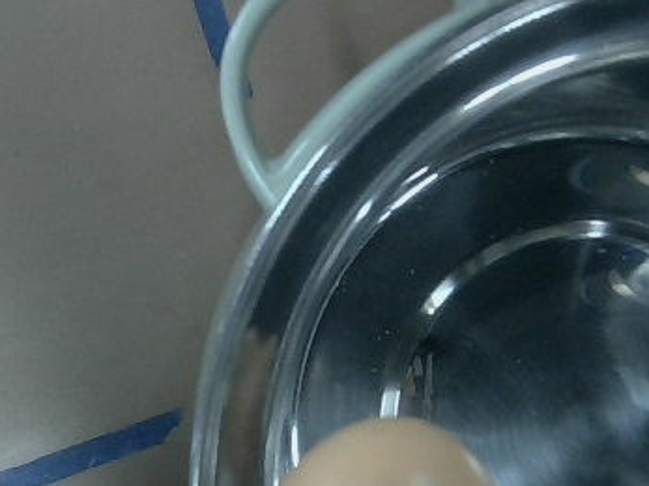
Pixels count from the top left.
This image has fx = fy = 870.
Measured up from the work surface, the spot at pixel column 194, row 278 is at 0.0 centimeters.
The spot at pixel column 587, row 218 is 5.0 centimeters above the work surface.
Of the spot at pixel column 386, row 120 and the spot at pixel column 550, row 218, the spot at pixel column 550, row 218 is lower.
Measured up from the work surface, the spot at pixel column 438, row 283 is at 4.8 centimeters.
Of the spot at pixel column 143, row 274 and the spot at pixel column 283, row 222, the spot at pixel column 143, row 274 is lower.
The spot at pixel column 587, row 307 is 4.2 centimeters above the work surface.
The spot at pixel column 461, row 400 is 4.1 centimeters above the work surface.
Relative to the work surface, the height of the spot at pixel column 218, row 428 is 13.1 centimeters.
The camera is 31.6 centimeters above the work surface.
